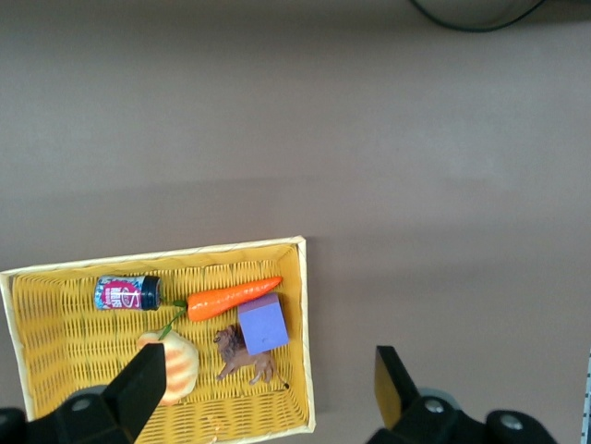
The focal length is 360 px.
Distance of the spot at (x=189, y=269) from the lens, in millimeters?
533 mm
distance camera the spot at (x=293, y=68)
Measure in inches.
20.5 in
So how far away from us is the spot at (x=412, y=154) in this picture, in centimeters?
55.7 cm
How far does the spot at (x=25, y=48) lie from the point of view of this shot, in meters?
0.478 m
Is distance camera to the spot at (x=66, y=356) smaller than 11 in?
no
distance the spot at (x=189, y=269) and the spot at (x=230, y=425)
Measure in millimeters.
240 mm
